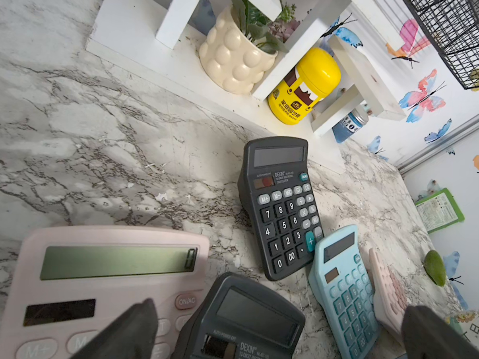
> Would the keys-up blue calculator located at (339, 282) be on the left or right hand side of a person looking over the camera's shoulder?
right
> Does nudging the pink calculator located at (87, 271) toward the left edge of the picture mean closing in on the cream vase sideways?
no
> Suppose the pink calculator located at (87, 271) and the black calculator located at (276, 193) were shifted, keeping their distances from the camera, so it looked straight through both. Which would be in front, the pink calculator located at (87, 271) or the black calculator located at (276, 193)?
the pink calculator
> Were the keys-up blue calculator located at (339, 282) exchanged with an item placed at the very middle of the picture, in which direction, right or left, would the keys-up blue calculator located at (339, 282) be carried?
left
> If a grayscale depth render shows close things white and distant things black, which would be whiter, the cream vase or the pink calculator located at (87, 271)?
the pink calculator
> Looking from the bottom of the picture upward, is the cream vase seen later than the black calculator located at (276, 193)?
yes
